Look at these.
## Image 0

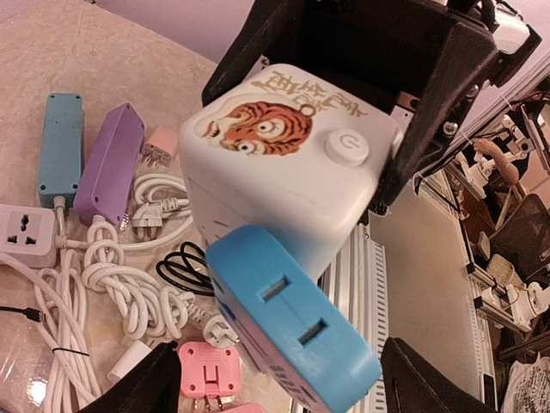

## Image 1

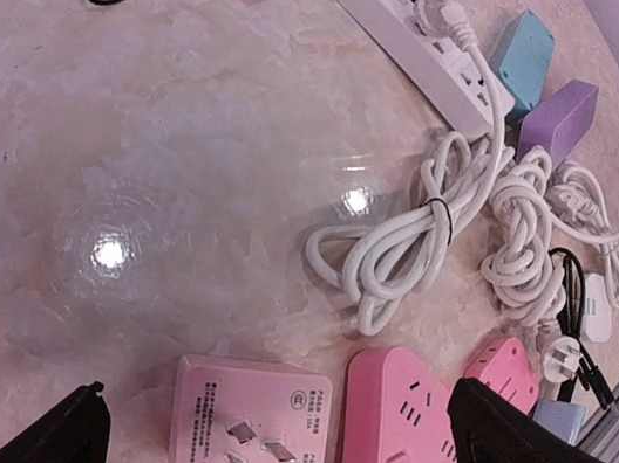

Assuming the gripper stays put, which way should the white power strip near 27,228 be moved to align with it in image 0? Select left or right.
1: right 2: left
1
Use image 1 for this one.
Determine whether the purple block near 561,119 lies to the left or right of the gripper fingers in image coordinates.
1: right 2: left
1
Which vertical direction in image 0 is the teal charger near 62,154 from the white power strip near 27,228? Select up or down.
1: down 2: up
2
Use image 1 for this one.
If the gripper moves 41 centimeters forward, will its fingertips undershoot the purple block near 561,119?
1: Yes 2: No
2
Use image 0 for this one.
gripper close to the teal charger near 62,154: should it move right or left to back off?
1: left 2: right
2
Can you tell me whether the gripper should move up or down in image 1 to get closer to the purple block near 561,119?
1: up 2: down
1
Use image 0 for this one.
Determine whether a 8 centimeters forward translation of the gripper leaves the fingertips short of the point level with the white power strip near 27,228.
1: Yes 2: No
1
